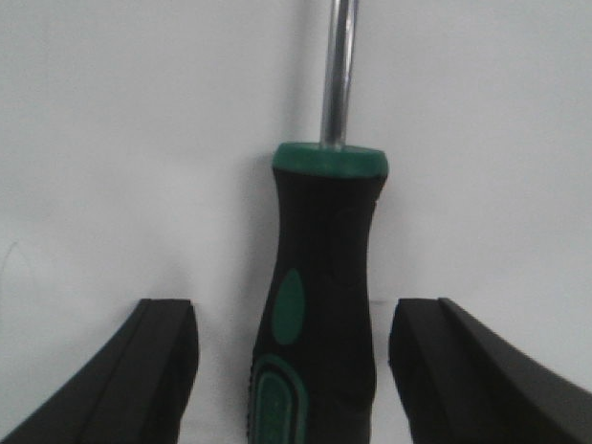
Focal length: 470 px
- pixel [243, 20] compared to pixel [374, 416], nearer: Pixel [243, 20]
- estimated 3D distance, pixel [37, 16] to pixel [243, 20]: 1.8 in
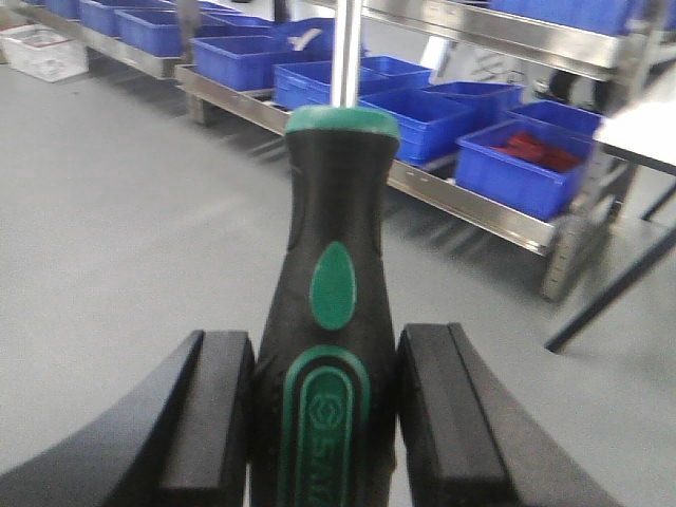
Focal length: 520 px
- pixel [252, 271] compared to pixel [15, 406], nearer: Pixel [15, 406]
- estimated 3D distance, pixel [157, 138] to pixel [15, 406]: 63.1 in
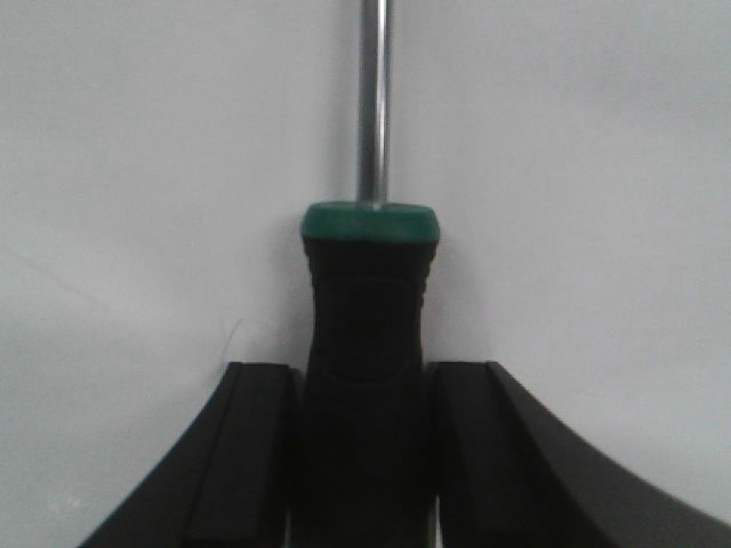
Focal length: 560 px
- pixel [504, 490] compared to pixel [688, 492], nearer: Pixel [504, 490]
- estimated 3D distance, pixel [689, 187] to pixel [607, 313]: 1.3 in
